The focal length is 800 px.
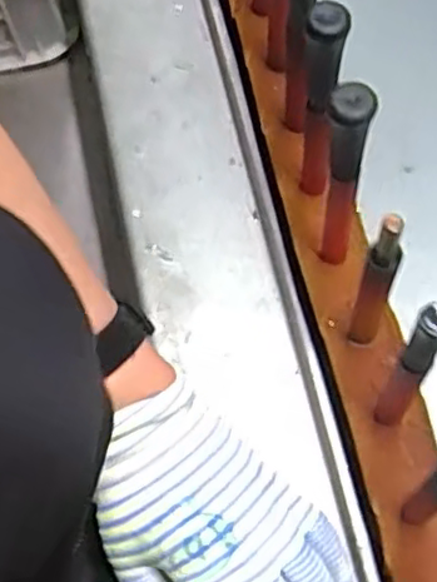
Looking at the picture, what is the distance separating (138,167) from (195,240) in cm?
7.1

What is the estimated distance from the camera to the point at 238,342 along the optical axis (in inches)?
19.57

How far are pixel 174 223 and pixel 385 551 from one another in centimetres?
24.8

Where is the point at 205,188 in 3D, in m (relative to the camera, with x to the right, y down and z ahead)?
(-0.008, -0.068, 0.546)

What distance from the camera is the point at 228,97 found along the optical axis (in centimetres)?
58.4

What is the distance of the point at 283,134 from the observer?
0.53 meters

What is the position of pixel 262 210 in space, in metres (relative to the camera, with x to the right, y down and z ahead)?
(0.030, -0.052, 0.540)

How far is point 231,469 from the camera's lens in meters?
0.42

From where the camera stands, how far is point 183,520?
397mm

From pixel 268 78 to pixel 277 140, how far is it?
5.7cm

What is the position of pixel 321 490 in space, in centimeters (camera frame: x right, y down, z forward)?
(5.9, 11.4, 44.7)

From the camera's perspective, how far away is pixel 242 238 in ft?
1.74

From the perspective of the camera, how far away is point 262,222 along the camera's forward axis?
1.762 ft

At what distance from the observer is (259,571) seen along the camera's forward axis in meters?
0.39

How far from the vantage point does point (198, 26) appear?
0.60 m

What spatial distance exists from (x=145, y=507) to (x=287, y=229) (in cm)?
20.7
